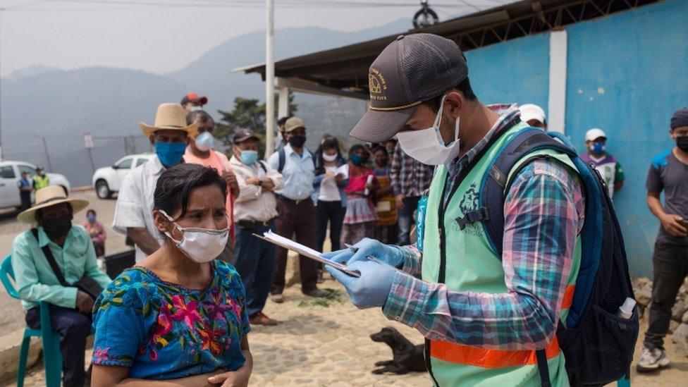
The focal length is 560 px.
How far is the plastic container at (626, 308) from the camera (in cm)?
156.6
